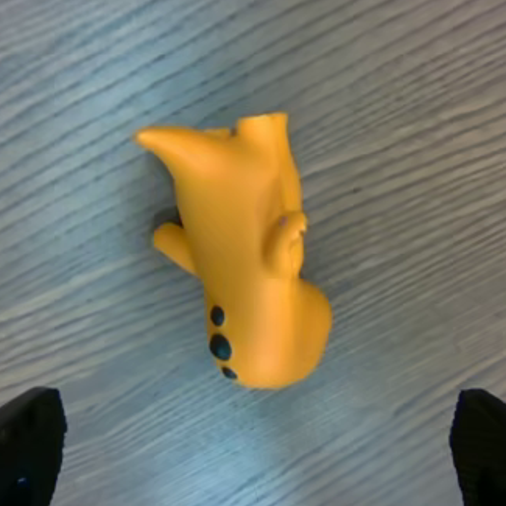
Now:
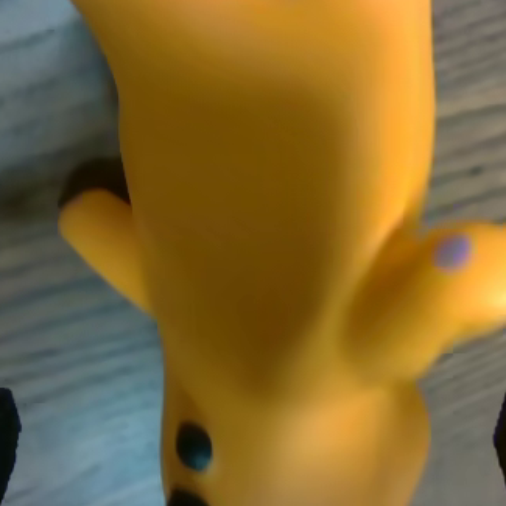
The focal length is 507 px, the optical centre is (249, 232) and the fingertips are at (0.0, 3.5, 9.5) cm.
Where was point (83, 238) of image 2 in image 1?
[164, 245]
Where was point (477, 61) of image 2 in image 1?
[344, 137]
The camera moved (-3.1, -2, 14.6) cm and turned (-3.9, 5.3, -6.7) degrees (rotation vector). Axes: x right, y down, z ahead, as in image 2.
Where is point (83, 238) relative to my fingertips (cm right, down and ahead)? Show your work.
Match in image 1: (164, 245)
Lens distortion: small
With the camera's turn undone = (164, 245) rotated by (3.9, -5.3, 6.7) degrees = (116, 197)
Parallax in y = 197 - 238 = -41 px
Pixels from centre = 197 - 232 = -35 px
Depth = (focal length * move down - pixels from centre * move ahead) / parallax = (507 * (-2) - (-35) * 14.6) / (-41) = (-1014 - (-511)) / (-41) = -503 / (-41) = 12.3 cm
Right of the camera = (x - centre x) * depth / focal length = (83 - 249) * 12.3 / 507 = -4.0 cm
Down from the camera = (y - centre y) * depth / focal length = (238 - 232) * 12.3 / 507 = 0.1 cm
From the fingertips = (right, down, depth) - fingertips = (-4.0, 0.1, 12.3) - (0.0, 3.5, 9.5) = (-4.0, -3.4, 2.8) cm
Is that point where the fingertips would close? no
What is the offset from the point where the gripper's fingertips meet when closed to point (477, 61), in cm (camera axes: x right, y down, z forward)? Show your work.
Match in image 1: (344, 137)
Lens distortion: small
With the camera's turn undone = (344, 137) rotated by (3.9, -5.3, 6.7) degrees = (310, 112)
Parallax in x = 310 - 477 = -167 px
Pixels from centre = 310 - 249 = 61 px
Depth = (focal length * move right - pixels from centre * move ahead) / parallax = (507 * (-3.1) - 61 * 14.6) / (-167) = (-1571.7 - 890.6) / (-167) = -2462.3 / (-167) = 14.7 cm
Right of the camera = (x - centre x) * depth / focal length = (477 - 249) * 14.7 / 507 = 6.6 cm
Down from the camera = (y - centre y) * depth / focal length = (61 - 232) * 14.7 / 507 = -5.0 cm
From the fingertips = (right, down, depth) - fingertips = (6.6, -5.0, 14.7) - (0.0, 3.5, 9.5) = (6.6, -8.5, 5.2) cm
Is that point where the fingertips would close? no
